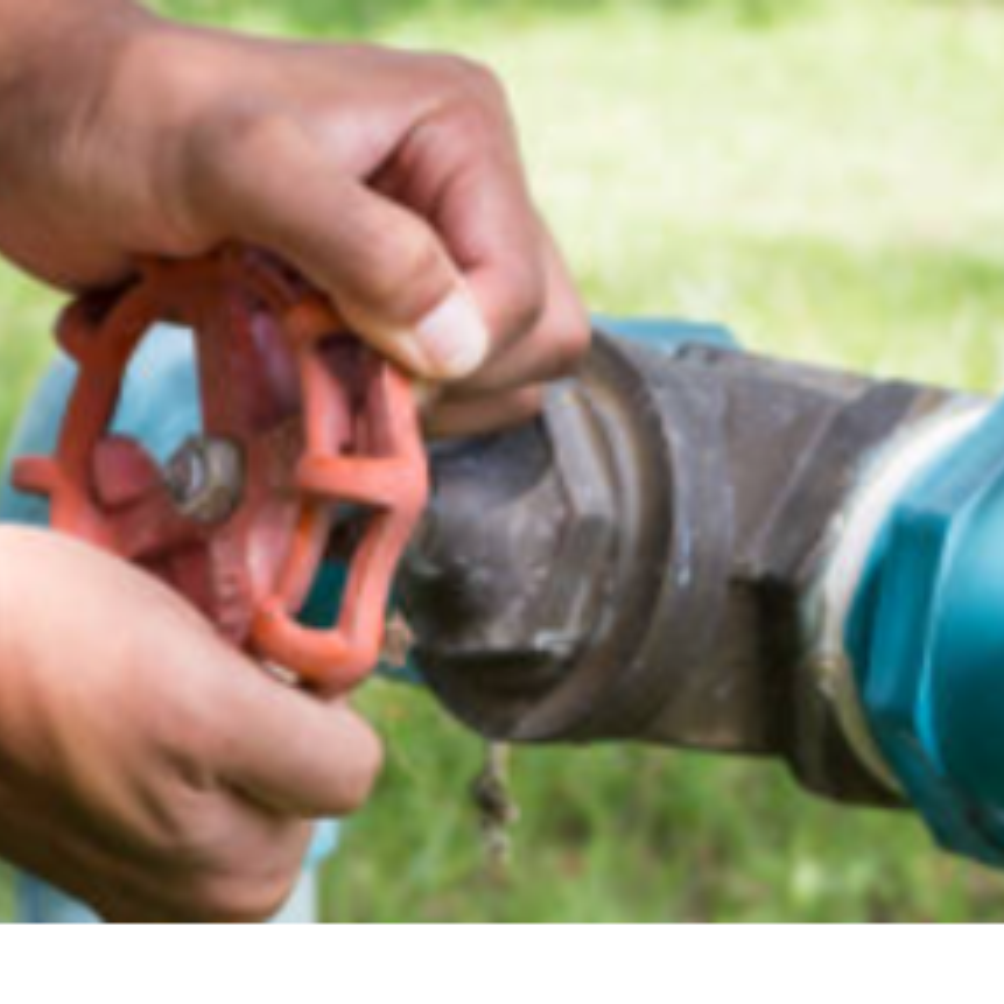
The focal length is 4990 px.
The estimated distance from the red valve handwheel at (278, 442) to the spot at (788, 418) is 14.3cm.
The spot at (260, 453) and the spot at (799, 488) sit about 14.1cm from each other.
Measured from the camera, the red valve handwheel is 105.3cm away.
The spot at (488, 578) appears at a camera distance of 109.9cm.
